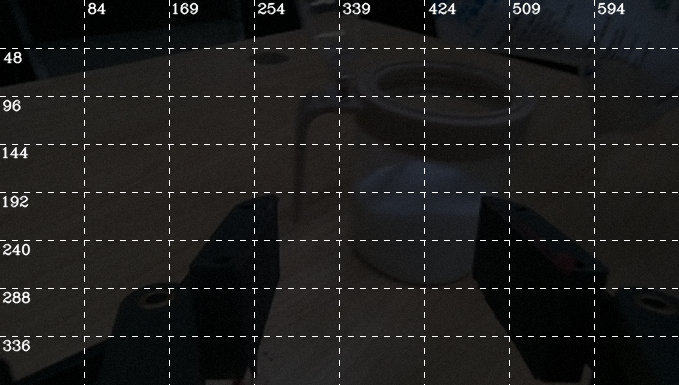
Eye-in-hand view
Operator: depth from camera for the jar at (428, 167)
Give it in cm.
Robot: It's roughly 17 centimetres from the lens.
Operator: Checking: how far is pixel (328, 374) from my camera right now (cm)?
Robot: Approximately 17 centimetres.
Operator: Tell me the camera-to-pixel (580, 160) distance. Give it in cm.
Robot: It's about 32 centimetres away.
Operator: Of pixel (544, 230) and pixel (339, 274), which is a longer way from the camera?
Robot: That's pixel (339, 274).
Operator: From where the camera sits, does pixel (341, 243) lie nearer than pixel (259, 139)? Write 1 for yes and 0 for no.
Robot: 1
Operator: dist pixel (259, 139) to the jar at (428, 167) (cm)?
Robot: My estimate is 19 centimetres.
